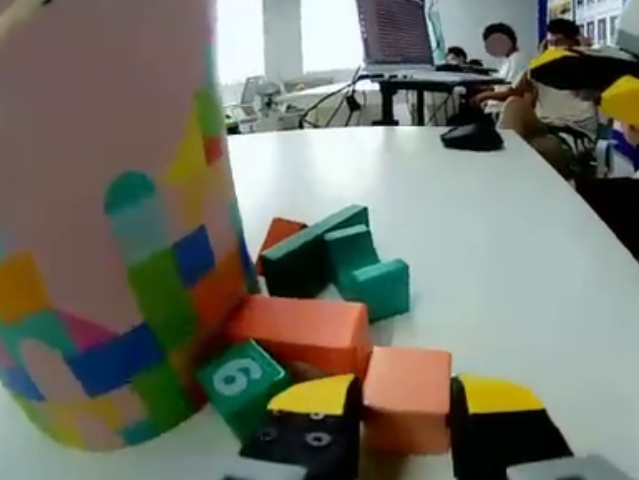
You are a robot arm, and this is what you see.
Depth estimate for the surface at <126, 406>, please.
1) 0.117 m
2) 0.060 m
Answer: 1
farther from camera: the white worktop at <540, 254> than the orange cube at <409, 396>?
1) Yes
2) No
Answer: 1
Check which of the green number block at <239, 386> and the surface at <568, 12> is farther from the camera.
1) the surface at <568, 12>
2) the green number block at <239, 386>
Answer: 1
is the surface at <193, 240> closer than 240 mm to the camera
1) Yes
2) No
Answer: 1
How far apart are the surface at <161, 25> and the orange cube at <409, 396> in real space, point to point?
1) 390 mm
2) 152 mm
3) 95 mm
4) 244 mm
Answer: 2
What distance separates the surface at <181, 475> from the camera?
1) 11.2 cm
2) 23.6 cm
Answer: 1
